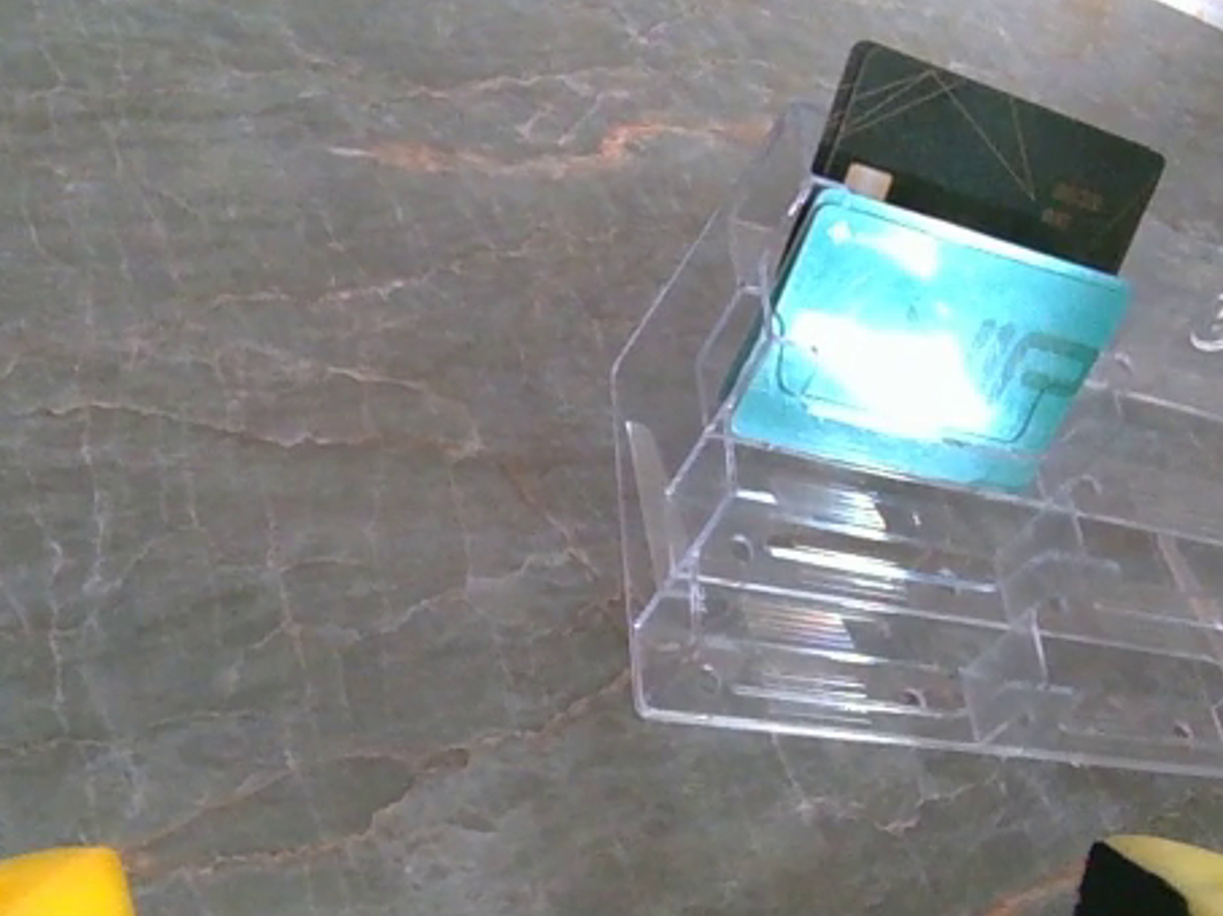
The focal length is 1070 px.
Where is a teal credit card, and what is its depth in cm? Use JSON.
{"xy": [930, 347], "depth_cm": 23.9}
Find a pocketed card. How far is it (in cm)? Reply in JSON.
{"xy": [978, 158], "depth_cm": 23.7}
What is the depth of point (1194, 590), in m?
0.317
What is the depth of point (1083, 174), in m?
0.245
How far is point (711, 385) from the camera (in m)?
0.243
